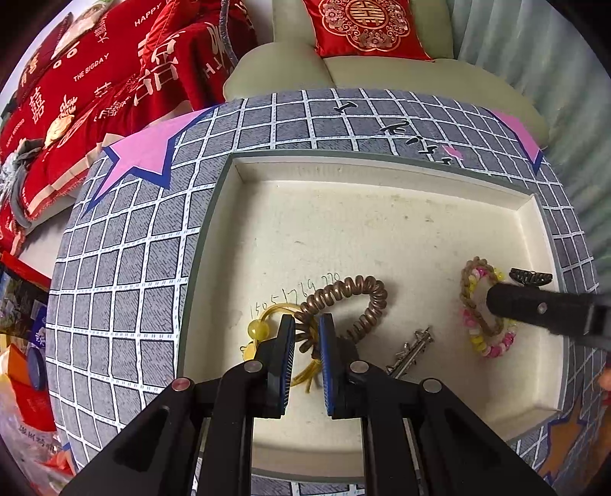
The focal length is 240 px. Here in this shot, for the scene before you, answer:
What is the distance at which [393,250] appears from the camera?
0.530 feet

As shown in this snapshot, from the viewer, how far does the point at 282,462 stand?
112mm

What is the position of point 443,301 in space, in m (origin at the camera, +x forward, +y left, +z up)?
(0.146, -0.096, -0.028)

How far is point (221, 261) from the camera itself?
0.156 meters

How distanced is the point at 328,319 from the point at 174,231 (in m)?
0.153

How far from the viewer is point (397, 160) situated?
0.159 metres

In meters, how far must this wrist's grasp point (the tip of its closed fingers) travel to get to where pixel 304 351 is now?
0.020

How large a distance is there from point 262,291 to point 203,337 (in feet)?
0.165

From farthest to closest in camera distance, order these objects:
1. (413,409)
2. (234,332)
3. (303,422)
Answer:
(234,332) > (303,422) > (413,409)

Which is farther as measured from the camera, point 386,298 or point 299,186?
point 299,186

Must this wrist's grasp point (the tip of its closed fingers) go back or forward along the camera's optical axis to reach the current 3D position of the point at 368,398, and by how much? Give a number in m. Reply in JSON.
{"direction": "back", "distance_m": 0.069}

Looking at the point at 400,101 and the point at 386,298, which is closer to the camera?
the point at 386,298

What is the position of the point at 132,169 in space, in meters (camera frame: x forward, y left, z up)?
(0.218, 0.219, 0.114)

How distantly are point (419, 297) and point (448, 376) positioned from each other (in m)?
0.061

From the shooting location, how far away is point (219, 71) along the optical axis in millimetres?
458

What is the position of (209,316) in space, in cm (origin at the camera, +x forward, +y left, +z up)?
(14.0, 6.4, -3.6)

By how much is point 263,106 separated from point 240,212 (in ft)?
0.543

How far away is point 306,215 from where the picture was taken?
0.573ft

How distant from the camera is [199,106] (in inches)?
20.36

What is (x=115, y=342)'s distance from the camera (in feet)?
0.473

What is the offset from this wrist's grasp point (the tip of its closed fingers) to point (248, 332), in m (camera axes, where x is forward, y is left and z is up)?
(0.005, 0.036, -0.008)

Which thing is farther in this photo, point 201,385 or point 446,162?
point 446,162

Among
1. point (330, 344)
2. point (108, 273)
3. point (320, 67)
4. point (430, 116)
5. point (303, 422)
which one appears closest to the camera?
point (330, 344)

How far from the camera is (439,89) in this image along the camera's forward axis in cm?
43.2

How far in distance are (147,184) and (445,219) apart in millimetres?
296

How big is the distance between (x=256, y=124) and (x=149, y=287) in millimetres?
200

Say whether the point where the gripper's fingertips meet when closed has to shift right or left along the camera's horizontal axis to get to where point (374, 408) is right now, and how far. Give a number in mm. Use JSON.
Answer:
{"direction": "right", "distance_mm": 19}
